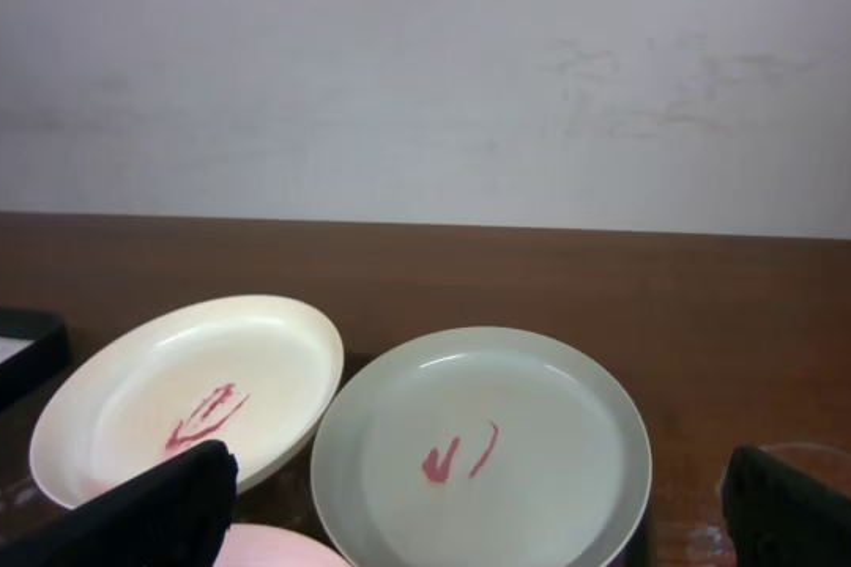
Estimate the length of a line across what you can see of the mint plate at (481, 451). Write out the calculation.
True size ≈ 18.8 cm
Opposite edges: (314, 447), (650, 447)
Apparent size = 650 − 314 = 336 px
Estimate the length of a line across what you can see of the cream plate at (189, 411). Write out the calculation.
True size ≈ 18.7 cm
Opposite edges: (41, 412), (337, 385)
Apparent size = √((337 − 41)² + (412 − 385)²) = 297 px
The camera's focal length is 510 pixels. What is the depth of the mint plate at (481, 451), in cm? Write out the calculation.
Distance = focal length × true size ÷ apparent size = 510 × 18.8 ÷ 336 = 28.5 cm
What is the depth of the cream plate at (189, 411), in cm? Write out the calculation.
Distance = focal length × true size ÷ apparent size = 510 × 18.7 ÷ 297 = 32.1 cm
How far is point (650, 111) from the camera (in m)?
0.557
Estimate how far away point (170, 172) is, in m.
0.662
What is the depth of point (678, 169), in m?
0.583
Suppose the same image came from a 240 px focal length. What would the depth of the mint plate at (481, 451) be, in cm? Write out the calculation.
Distance = focal length × true size ÷ apparent size = 240 × 18.8 ÷ 336 = 13.4 cm
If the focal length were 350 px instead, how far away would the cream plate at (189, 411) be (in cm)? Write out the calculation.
Distance = focal length × true size ÷ apparent size = 350 × 18.7 ÷ 297 = 22.0 cm
